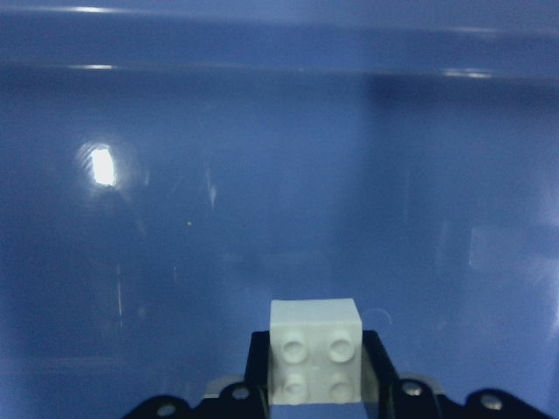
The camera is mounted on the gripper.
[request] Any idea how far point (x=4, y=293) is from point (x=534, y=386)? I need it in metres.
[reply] ~0.247 metres
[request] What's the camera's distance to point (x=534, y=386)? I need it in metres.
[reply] ~0.201 metres
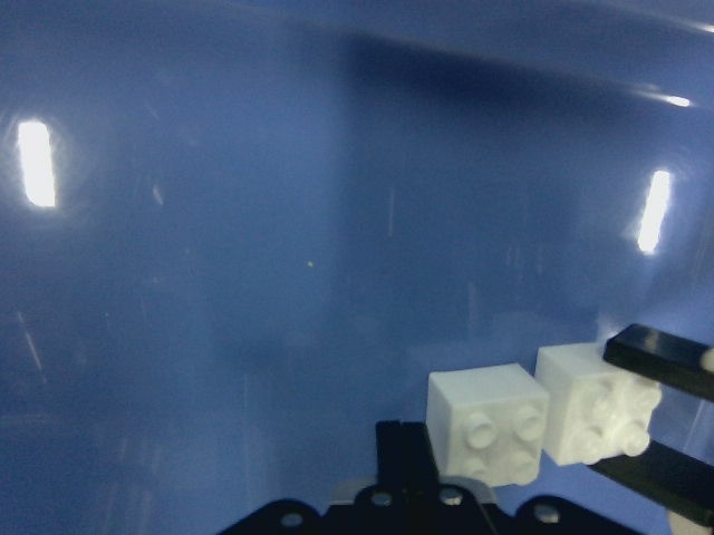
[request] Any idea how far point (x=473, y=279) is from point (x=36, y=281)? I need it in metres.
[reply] ~0.121 metres
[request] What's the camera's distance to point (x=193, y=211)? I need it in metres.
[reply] ~0.134 metres
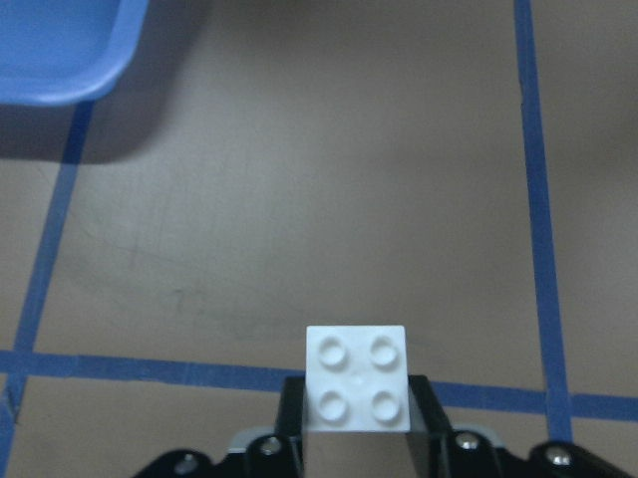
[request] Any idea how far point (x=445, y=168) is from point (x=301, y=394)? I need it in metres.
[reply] ~0.141 metres
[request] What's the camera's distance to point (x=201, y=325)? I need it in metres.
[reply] ~0.212 metres
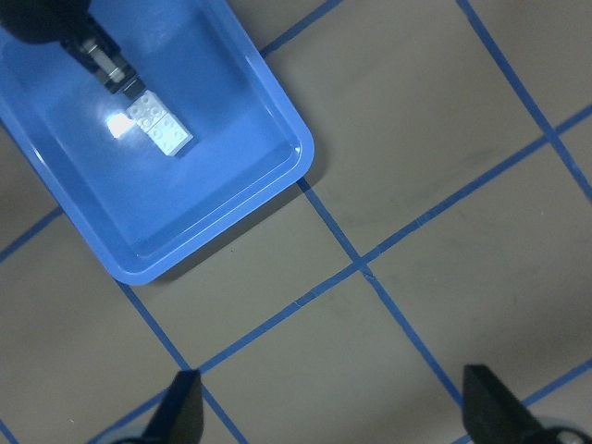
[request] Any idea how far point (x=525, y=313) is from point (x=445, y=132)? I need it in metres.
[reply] ~0.214 metres
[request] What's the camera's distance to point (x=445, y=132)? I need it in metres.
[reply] ~0.450 metres
